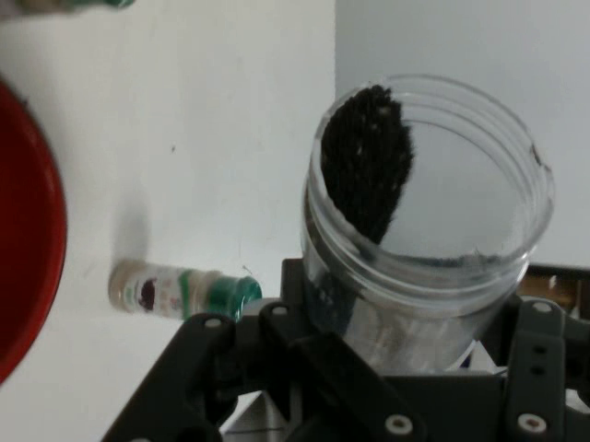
Q1. i need the depth for the spice bottle near [180, 292]
[centimeters] Digits only.
A1. 36.9

Q2. Compare the depth of the spot at pixel [547, 408] and the spot at pixel [283, 180]. Which is farther?
A2. spot at pixel [283, 180]

Q3. What depth does the camera see the spot at pixel [465, 51] at? [centimeters] Digits only.
A3. 90.1

Q4. Locate a red bowl and estimate the distance from the camera (centimeters).
A4. [29, 250], 27.3 centimeters

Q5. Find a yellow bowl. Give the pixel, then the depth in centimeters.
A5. Not in frame.

